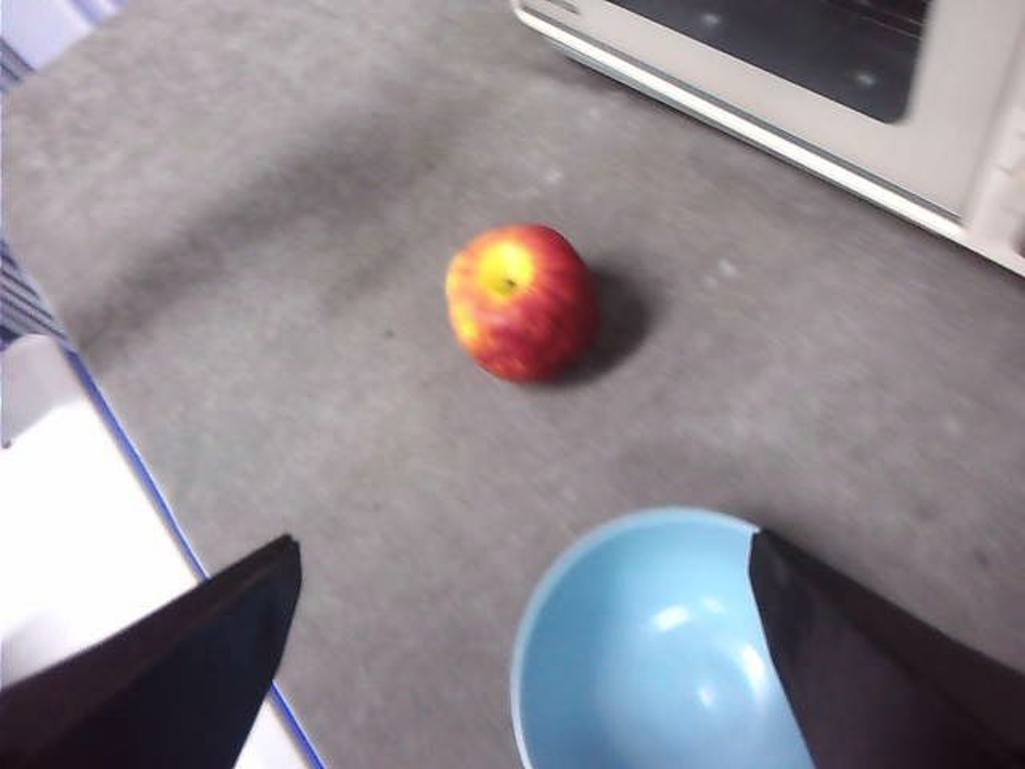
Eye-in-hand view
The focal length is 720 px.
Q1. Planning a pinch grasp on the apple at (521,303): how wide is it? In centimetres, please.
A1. 7.1 centimetres

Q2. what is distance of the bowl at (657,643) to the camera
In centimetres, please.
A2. 29.3 centimetres

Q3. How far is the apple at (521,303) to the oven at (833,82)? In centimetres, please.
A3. 16.4 centimetres

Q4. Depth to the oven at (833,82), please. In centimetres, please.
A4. 31.1 centimetres

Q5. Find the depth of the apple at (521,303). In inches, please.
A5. 12.8 inches

